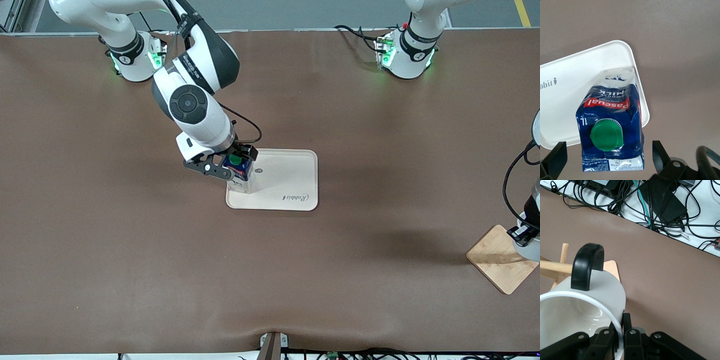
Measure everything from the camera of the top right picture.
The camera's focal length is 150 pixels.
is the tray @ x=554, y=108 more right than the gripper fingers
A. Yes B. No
B
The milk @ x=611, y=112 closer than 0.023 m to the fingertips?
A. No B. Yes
A
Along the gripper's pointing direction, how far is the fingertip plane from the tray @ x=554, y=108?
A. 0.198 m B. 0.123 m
A
